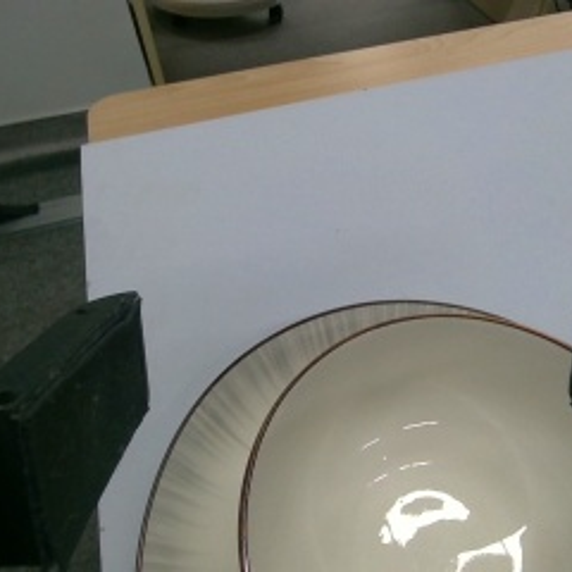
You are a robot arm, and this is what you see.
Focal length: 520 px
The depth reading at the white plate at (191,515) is 17.8 cm.
